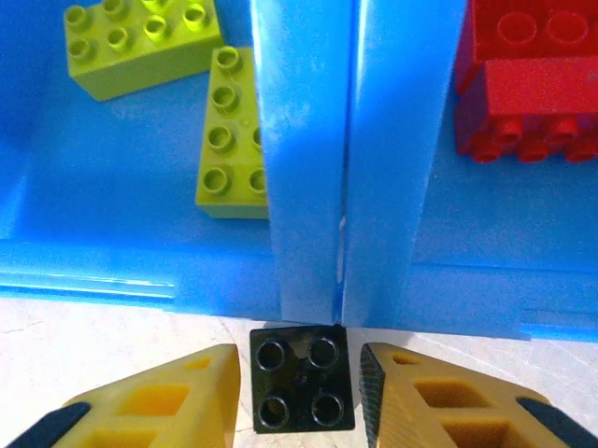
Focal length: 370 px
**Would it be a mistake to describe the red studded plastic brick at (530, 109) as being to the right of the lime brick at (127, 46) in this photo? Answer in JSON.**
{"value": "no"}

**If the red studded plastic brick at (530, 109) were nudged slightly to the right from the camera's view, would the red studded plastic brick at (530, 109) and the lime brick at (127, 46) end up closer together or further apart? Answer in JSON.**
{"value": "further apart"}

